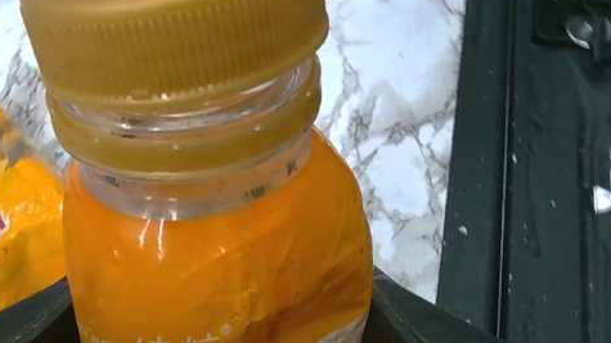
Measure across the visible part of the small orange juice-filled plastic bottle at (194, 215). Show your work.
Real size ≈ 5.0 cm
Opposite edges: (66, 239), (357, 186)
Apparent size = √((357 − 66)² + (239 − 186)²) = 296 px
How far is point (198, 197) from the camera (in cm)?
6.8
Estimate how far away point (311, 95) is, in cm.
7.0
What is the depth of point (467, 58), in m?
0.368
